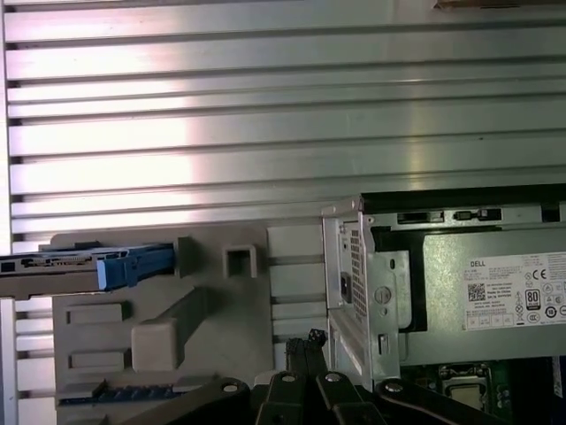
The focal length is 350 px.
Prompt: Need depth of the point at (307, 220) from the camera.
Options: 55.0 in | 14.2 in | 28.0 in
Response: 14.2 in

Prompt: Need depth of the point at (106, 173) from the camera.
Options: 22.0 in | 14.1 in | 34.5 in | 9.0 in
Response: 14.1 in

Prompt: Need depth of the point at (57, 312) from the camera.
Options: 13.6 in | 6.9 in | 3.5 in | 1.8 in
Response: 13.6 in

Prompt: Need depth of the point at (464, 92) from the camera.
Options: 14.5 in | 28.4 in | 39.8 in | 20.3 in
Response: 14.5 in

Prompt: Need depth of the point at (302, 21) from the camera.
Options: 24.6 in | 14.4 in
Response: 14.4 in

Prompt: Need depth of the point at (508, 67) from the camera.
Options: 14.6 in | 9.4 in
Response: 14.6 in

